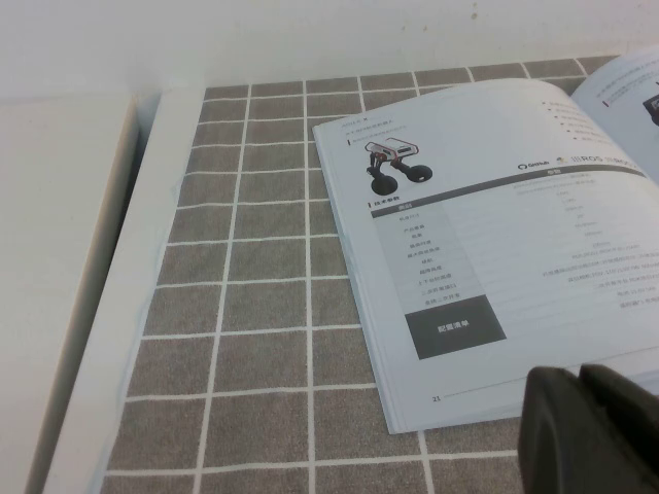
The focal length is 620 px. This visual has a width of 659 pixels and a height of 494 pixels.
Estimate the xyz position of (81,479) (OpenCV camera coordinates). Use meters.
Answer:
(-0.106, 0.097, 0.273)

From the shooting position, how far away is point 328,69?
0.56 m

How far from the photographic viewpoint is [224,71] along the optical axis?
54.9cm

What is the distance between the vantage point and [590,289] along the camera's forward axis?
1.060ft

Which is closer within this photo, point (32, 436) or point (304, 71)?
point (32, 436)

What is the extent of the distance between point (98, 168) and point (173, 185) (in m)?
0.07

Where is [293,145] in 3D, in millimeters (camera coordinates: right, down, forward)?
(-25, -84, 476)

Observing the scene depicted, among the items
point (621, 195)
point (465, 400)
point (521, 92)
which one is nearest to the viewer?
point (465, 400)

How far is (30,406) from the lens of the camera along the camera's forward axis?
0.30 meters

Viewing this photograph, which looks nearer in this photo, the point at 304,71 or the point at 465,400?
the point at 465,400

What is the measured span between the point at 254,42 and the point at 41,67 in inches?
7.10

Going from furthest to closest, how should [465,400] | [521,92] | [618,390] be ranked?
1. [521,92]
2. [465,400]
3. [618,390]

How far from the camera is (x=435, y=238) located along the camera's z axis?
1.208 feet

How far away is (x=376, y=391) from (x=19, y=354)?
7.40 inches

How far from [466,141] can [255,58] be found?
21.0cm

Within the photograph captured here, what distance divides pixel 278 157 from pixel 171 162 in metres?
0.08

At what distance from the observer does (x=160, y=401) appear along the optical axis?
0.988 ft

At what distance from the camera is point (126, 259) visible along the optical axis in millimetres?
383

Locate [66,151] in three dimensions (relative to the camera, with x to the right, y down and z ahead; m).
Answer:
(-0.201, -0.080, 0.484)

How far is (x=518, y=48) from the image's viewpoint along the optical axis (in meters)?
0.56

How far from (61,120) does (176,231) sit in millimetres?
198

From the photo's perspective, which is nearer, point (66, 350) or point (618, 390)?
point (618, 390)

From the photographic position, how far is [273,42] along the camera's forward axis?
1.750 ft
